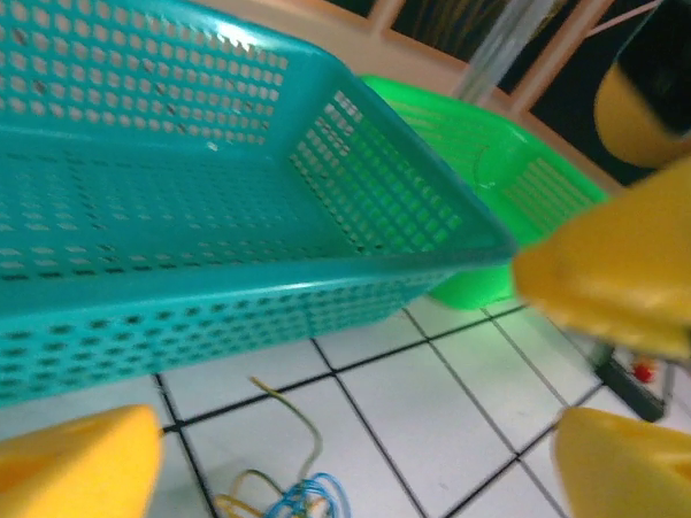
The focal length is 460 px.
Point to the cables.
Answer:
(288,504)

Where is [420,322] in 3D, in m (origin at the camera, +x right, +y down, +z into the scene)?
(0.059, 0.050, 0.361)

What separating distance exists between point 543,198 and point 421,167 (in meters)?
0.367

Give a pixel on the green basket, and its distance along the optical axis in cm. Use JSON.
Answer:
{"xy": [489, 182], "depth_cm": 65.7}

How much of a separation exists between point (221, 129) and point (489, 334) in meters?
0.289

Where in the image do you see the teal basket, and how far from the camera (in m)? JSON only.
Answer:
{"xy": [212, 215], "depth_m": 0.329}

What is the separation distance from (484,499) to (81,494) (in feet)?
0.844

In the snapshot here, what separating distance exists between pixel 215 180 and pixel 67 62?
0.397 ft

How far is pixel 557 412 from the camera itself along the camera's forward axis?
1.189 ft

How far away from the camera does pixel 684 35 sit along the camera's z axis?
0.155 meters

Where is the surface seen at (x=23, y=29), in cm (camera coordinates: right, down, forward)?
(-18.9, -13.5, 26.7)

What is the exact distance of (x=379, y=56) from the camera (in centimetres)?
64.9

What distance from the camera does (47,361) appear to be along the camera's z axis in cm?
16.0

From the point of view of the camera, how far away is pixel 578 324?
0.151m

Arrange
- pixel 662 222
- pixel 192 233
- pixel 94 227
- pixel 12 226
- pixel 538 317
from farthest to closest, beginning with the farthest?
pixel 538 317 → pixel 192 233 → pixel 94 227 → pixel 12 226 → pixel 662 222

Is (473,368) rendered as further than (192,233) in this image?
Yes

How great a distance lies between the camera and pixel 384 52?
0.648 m

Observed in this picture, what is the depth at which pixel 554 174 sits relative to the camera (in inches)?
24.42

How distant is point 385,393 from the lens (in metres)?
0.289

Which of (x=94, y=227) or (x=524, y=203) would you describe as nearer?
(x=94, y=227)
